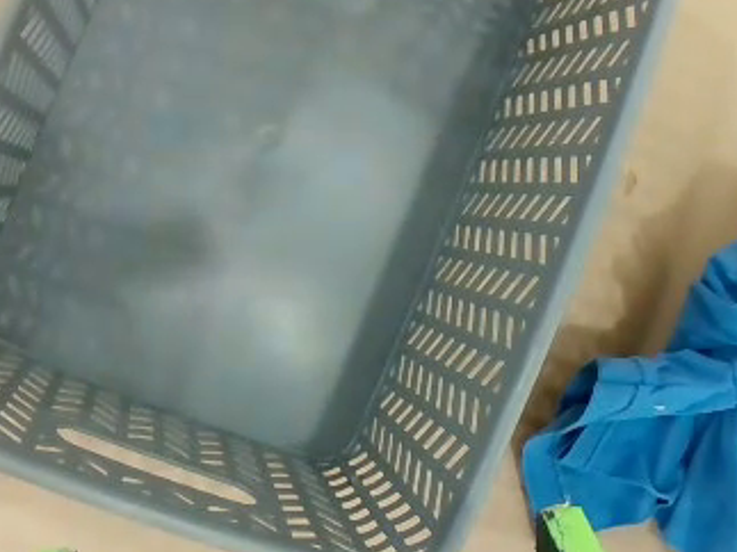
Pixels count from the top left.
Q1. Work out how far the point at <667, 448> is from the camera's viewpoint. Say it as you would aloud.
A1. forty-four centimetres

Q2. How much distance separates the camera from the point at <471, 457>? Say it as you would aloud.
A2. thirty-one centimetres

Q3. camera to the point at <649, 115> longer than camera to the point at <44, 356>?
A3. yes

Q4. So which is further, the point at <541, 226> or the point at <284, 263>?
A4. the point at <284, 263>

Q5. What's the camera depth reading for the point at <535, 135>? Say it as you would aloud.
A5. thirty-six centimetres

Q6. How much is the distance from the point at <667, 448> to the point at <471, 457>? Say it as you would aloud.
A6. nineteen centimetres

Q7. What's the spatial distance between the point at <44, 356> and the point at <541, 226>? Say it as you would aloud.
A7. twenty-three centimetres

